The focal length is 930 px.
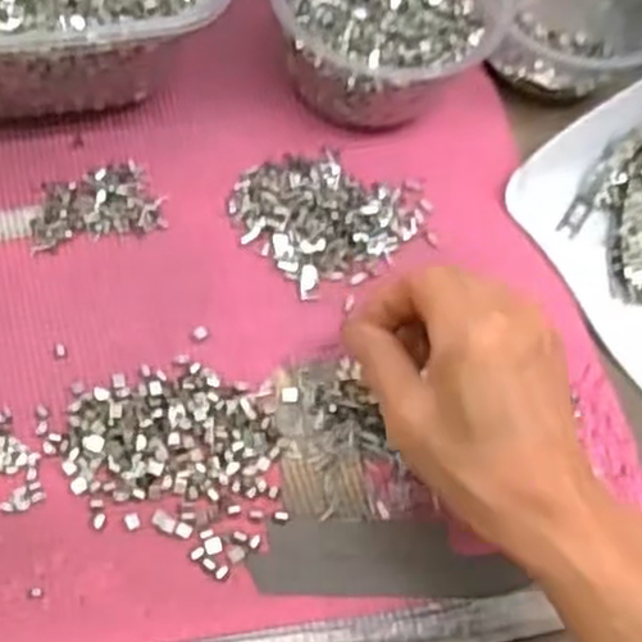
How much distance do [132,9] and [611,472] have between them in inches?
12.06

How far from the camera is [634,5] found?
567 mm

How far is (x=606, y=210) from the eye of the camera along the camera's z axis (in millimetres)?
512

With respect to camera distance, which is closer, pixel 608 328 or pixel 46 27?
pixel 46 27

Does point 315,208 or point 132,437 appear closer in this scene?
point 132,437

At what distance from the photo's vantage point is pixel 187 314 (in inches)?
17.48

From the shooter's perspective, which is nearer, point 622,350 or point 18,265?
point 18,265

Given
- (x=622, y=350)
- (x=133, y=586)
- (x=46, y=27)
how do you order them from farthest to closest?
1. (x=622, y=350)
2. (x=46, y=27)
3. (x=133, y=586)

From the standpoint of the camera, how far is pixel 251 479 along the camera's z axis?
15.91 inches

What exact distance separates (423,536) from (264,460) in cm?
7.6

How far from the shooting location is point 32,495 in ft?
1.250

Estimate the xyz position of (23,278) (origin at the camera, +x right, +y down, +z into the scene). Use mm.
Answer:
(-142, -21, 436)

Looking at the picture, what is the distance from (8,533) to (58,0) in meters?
0.261

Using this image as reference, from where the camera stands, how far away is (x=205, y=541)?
38.3 cm

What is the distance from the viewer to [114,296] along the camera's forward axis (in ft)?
1.448

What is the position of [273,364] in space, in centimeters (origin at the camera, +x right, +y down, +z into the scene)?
(-2.3, 2.1, 43.8)

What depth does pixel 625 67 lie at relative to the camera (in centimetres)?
54.1

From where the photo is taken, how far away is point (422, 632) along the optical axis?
1.274 feet

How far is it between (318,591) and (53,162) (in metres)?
0.253

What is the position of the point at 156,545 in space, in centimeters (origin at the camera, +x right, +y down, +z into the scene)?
(-6.9, 9.5, 38.1)

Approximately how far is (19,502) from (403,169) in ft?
0.859

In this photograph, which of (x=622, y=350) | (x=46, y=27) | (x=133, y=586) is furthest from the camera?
(x=622, y=350)
